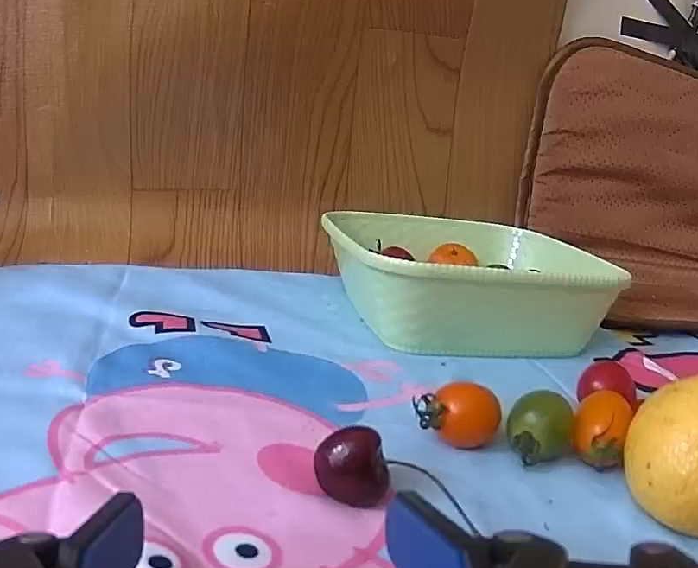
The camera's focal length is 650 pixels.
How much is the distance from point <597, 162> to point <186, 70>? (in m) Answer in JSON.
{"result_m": 0.370}
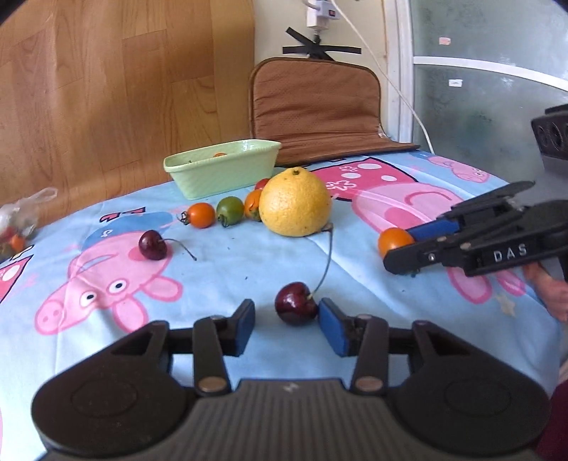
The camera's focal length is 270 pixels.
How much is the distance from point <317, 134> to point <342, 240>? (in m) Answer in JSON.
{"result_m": 0.451}
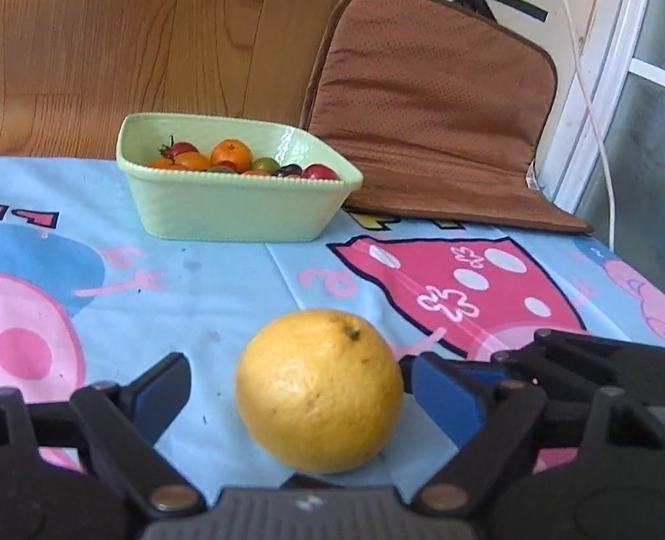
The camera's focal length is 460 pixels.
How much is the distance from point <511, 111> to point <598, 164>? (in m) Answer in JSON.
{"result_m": 0.175}
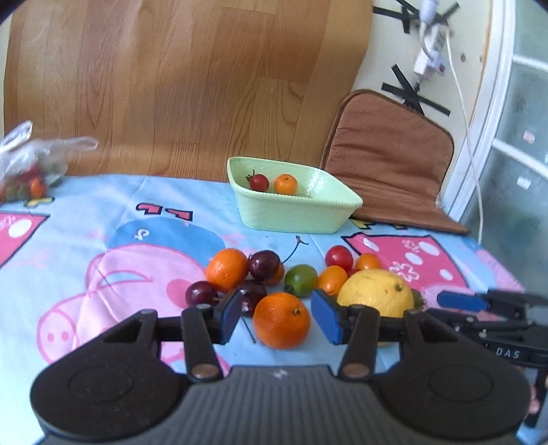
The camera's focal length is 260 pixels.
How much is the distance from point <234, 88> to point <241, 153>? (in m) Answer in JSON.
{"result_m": 0.129}
